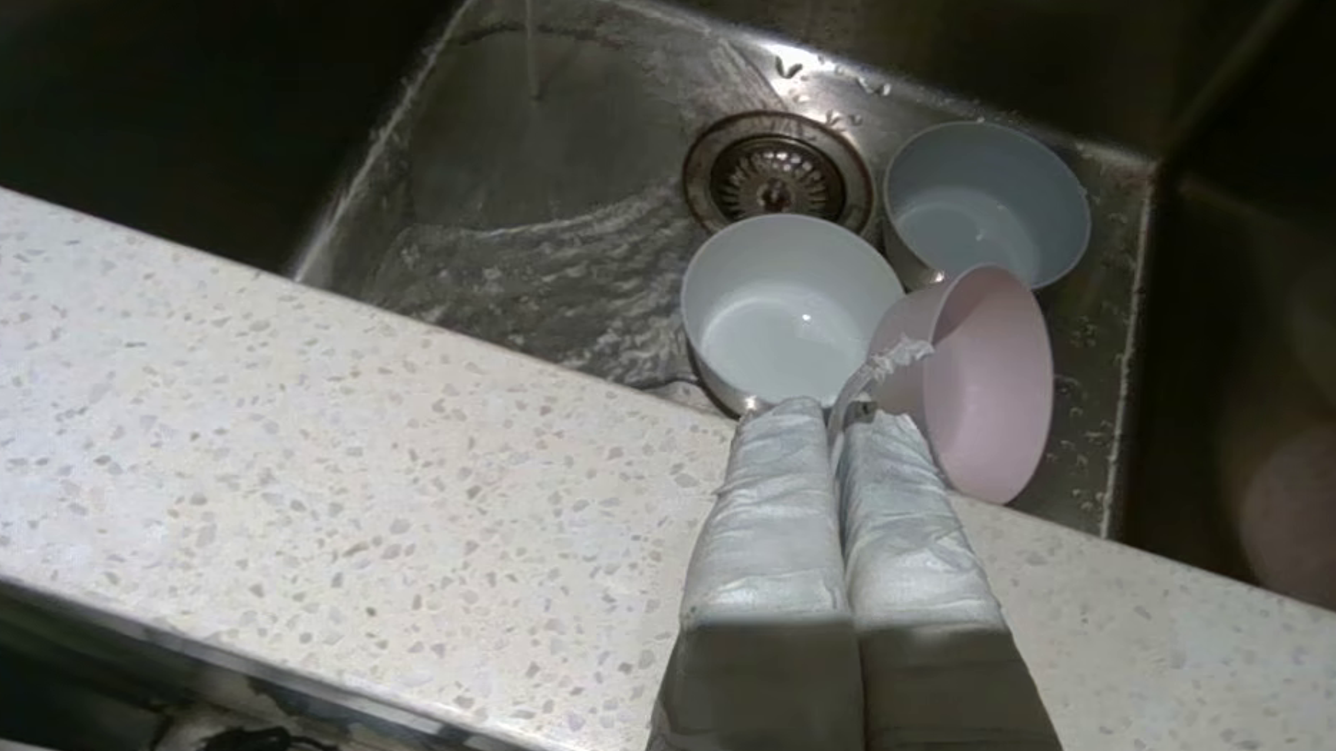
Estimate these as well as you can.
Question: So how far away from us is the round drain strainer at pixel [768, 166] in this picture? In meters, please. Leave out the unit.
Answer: 0.582

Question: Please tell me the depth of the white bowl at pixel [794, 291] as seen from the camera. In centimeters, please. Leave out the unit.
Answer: 54.2

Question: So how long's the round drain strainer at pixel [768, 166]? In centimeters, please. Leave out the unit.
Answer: 11.6

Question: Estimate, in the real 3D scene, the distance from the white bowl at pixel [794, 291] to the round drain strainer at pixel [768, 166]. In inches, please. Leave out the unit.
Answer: 3.8

